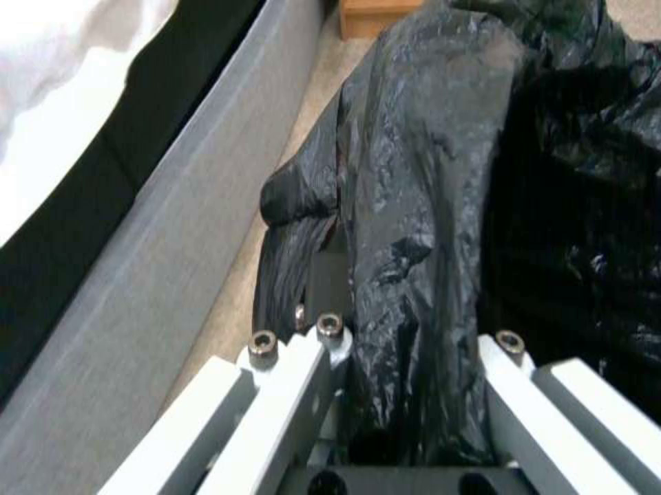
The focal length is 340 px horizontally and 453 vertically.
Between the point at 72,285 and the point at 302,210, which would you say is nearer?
the point at 302,210

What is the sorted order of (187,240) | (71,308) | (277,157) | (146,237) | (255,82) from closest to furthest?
1. (71,308)
2. (146,237)
3. (187,240)
4. (255,82)
5. (277,157)

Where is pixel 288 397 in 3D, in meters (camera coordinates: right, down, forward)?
(-0.009, 0.025, 0.075)

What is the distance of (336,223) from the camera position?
0.131 m

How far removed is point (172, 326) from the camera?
472 mm

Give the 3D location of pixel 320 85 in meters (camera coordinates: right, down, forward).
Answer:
(-0.024, -0.301, 0.847)

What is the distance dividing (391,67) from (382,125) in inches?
0.58

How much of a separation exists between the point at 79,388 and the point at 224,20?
45.4 centimetres

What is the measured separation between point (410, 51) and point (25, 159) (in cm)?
27.5

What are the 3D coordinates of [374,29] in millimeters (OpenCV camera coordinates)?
(123, -444, 920)

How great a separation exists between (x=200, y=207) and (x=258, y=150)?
0.174 meters

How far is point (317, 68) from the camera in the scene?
0.885m

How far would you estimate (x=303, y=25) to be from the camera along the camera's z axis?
0.802 meters

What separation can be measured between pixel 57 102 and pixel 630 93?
0.348 metres

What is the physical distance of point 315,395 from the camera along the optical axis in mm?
84

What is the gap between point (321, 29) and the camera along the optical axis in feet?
3.182

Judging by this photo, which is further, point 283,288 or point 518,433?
point 283,288

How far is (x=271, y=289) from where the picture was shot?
5.93 inches

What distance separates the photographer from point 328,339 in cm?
9.5

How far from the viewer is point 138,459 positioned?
0.206ft

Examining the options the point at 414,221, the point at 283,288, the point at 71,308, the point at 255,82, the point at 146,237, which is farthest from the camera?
the point at 255,82

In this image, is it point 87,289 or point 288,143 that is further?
point 288,143

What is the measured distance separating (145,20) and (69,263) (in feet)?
0.670
